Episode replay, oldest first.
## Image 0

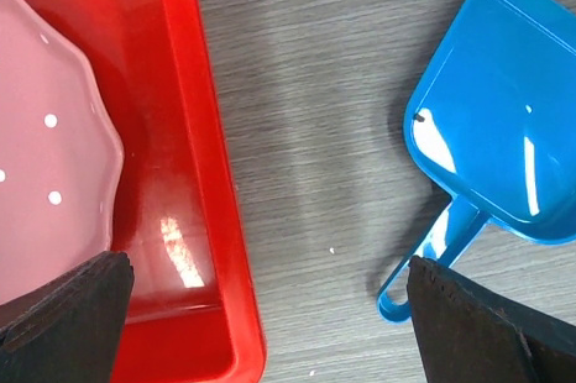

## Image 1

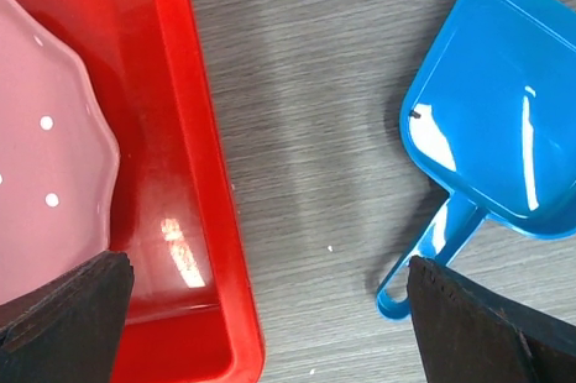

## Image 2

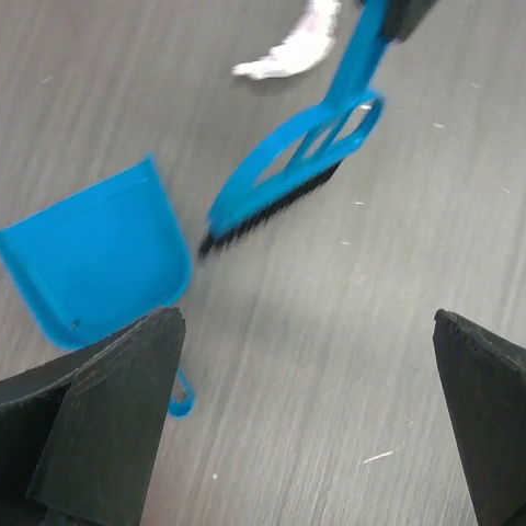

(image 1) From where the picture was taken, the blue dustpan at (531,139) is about 25.7cm away.
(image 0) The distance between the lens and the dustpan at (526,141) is 25.8cm.
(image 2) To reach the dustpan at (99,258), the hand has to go left.
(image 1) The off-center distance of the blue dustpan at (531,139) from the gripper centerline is 13.9cm right.
